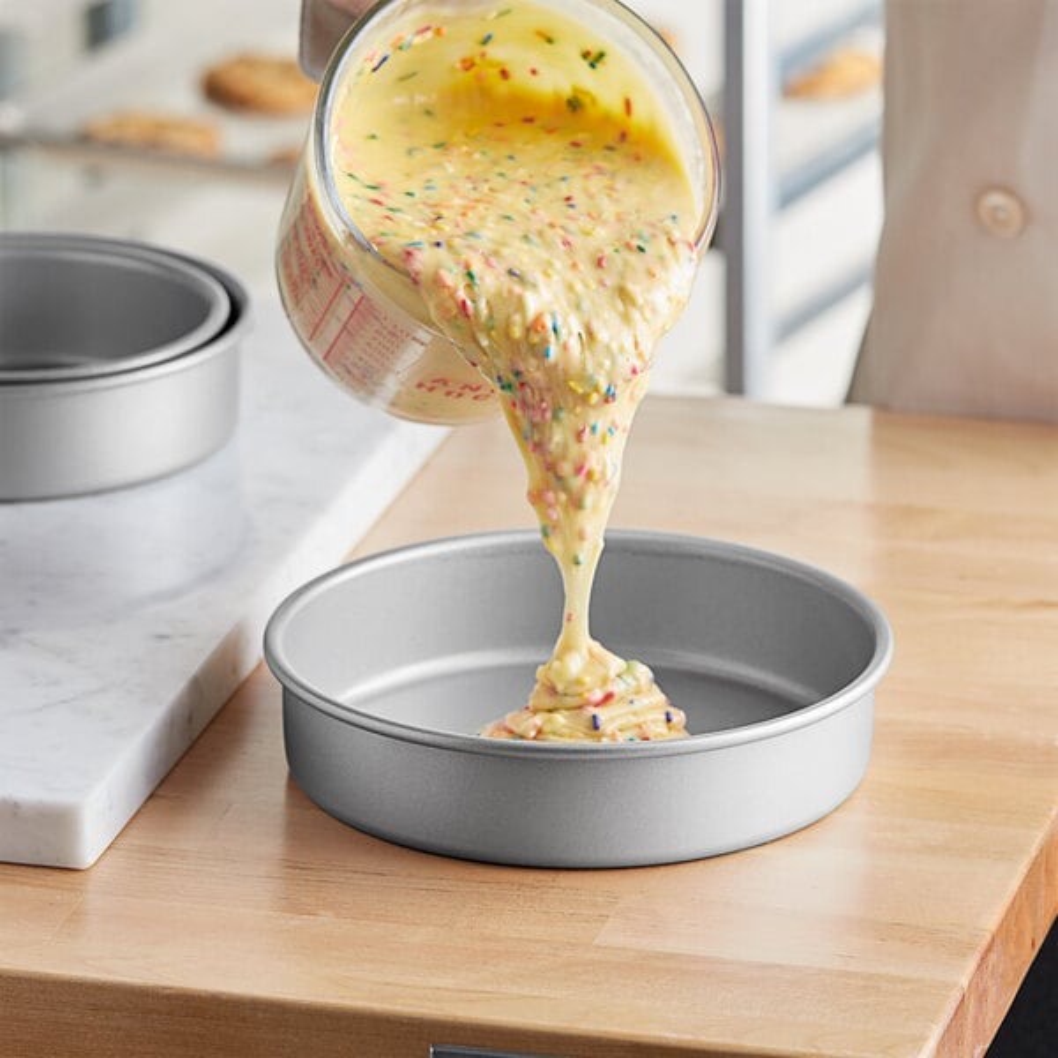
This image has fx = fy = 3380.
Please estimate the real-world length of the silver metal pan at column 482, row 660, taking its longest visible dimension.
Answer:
0.7ft
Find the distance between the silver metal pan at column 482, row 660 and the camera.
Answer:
4.5ft
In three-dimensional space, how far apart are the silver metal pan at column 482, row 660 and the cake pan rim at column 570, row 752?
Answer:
0.7ft
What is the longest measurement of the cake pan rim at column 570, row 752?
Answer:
0.7ft
